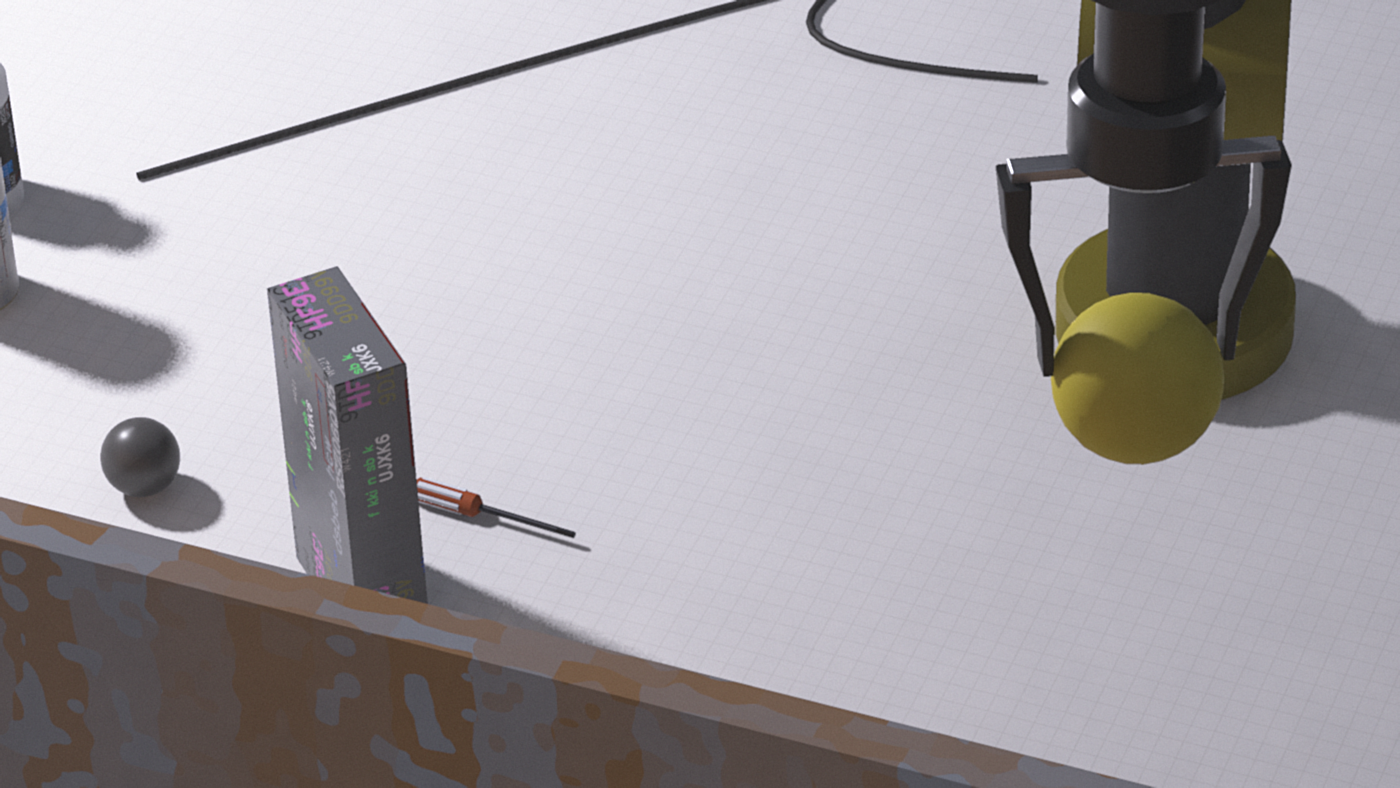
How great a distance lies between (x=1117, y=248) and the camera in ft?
8.87

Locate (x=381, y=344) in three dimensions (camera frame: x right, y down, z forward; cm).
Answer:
(-15.8, -2.5, 248.6)

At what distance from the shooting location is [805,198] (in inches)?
112.84

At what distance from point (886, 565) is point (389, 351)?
0.31 meters

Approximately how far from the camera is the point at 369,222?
2.86 m

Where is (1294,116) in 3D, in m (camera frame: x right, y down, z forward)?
(0.345, -0.161, 2.911)

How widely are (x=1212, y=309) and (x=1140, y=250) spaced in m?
0.06

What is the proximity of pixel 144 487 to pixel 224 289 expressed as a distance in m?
0.19

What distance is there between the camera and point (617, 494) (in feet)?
8.77

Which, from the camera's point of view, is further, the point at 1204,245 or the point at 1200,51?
the point at 1204,245

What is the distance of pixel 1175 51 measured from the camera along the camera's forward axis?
6.767ft

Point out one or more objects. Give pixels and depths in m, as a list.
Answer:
- box [346,438]: 2.486 m

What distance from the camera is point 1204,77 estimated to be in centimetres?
209.5

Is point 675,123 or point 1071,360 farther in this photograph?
point 675,123

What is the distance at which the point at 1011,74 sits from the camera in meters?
2.94

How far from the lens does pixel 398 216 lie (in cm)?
286.5

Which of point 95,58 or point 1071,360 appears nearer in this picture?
point 1071,360

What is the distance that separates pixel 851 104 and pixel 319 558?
51.0cm
